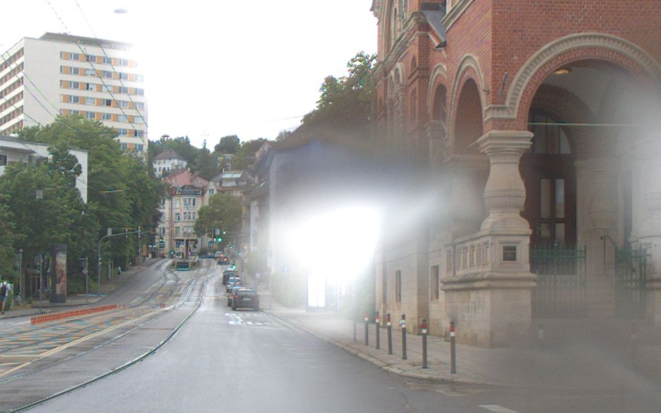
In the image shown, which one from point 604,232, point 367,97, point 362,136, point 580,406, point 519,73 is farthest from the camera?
point 362,136

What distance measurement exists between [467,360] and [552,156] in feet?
32.1

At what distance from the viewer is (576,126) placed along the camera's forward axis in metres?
27.9

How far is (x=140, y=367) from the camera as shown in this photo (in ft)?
57.7

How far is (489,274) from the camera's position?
23062 millimetres

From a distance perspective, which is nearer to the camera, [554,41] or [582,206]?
[554,41]

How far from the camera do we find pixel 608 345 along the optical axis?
2161 cm

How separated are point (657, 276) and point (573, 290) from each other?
6.64 ft

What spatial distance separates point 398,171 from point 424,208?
4991 millimetres

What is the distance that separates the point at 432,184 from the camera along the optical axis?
103 feet

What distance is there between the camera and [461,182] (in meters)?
27.1

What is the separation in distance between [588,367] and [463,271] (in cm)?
883

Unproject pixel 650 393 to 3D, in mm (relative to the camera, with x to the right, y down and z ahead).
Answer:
(3887, 2176, 12961)

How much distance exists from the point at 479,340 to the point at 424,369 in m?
6.09

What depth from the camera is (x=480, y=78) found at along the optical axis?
24628 millimetres

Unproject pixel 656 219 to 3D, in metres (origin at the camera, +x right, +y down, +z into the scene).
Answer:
(7.18, 0.29, 23.77)

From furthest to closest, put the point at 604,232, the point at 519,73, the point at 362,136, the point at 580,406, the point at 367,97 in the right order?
the point at 362,136, the point at 367,97, the point at 604,232, the point at 519,73, the point at 580,406

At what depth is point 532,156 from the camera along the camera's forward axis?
91.5 ft

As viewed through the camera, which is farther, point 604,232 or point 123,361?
point 604,232

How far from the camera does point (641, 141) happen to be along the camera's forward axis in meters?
24.5

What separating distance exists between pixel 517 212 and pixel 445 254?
6.15 meters

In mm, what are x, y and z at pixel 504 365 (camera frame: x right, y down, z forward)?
(3005, 2612, 18227)

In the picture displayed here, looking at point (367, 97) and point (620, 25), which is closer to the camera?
point (620, 25)
